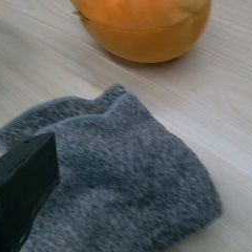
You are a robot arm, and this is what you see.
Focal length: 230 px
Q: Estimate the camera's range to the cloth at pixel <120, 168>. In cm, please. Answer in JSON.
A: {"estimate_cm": 16.4}
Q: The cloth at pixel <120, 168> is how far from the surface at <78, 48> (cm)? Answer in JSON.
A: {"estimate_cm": 17.7}
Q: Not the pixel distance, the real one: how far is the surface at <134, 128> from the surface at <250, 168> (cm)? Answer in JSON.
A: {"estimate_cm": 10.4}
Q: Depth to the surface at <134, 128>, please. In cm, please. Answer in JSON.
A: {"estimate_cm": 18.8}
